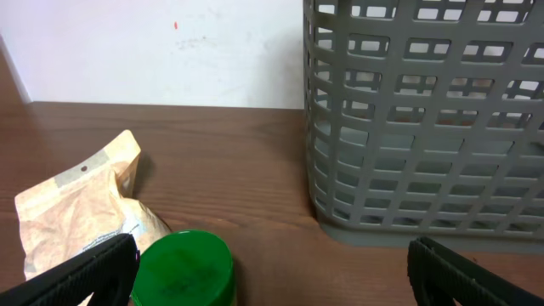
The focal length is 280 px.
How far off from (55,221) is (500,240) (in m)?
0.47

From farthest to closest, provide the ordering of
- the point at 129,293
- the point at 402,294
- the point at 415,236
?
the point at 415,236, the point at 402,294, the point at 129,293

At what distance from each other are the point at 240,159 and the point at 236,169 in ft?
0.10

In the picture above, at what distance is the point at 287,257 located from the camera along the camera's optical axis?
28.8 cm

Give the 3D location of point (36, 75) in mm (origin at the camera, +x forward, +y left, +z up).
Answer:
(599, 521, 172)

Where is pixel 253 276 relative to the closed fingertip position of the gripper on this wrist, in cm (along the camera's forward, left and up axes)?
(17.2, 1.8, -8.6)

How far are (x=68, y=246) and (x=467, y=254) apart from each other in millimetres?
409

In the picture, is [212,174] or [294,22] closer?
[212,174]

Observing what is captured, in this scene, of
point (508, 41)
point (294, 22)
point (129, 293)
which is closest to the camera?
point (129, 293)

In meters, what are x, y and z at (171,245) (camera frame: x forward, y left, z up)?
(0.195, 0.073, -0.065)

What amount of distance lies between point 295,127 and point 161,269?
1.317 ft

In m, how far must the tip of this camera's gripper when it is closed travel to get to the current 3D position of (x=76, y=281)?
0.06

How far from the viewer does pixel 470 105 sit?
0.18 metres

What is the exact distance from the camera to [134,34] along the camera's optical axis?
1.801 feet

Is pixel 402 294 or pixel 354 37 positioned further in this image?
pixel 402 294

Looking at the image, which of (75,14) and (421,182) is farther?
(75,14)

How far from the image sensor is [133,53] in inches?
22.35

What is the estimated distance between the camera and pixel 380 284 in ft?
0.87

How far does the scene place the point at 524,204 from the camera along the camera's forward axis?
0.24 meters

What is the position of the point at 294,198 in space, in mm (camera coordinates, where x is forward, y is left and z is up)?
(367, -28, -60)

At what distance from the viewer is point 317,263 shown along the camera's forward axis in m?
0.28

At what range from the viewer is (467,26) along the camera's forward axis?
0.510 feet

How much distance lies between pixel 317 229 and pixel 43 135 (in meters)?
0.51

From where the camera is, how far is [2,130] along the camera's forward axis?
49.8 centimetres

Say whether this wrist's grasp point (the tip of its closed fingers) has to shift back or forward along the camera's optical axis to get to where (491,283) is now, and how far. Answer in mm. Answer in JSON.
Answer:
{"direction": "back", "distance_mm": 32}

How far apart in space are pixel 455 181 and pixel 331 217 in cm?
11.4

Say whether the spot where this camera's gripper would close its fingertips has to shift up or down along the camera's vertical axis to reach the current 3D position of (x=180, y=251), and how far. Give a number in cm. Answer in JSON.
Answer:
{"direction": "down", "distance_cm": 3.4}
